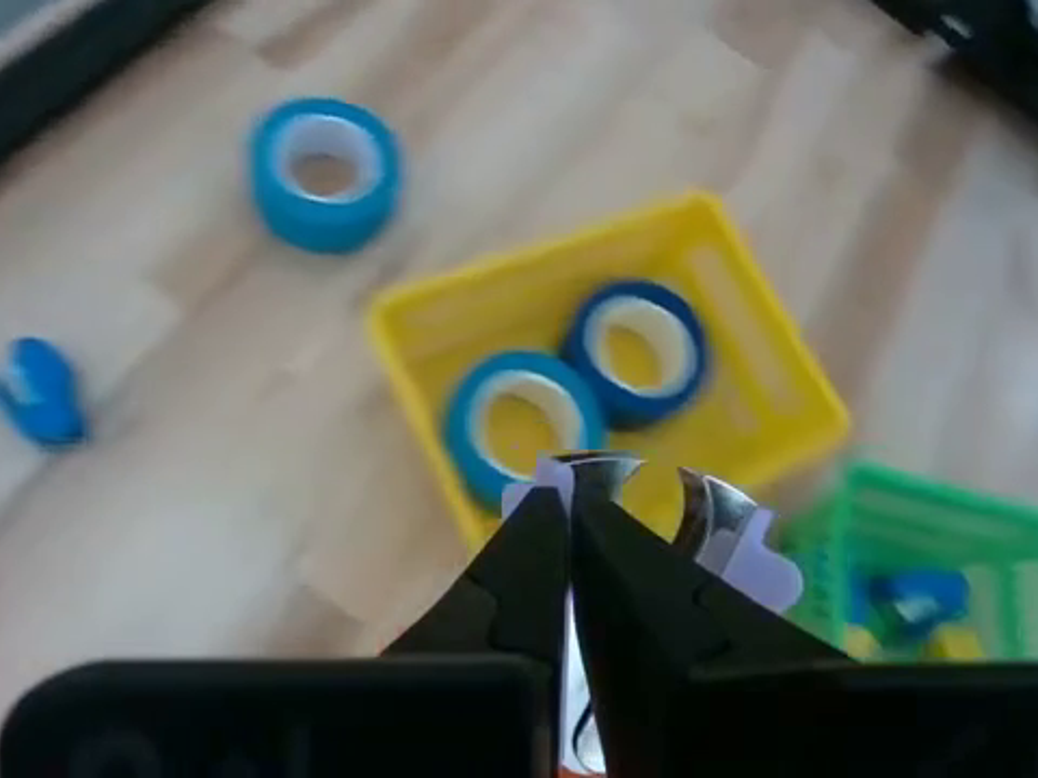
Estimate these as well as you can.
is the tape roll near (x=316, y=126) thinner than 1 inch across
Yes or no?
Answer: No.
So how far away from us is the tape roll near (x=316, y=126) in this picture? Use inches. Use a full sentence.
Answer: From the viewpoint of this photo, the tape roll near (x=316, y=126) is 11.3 inches away.
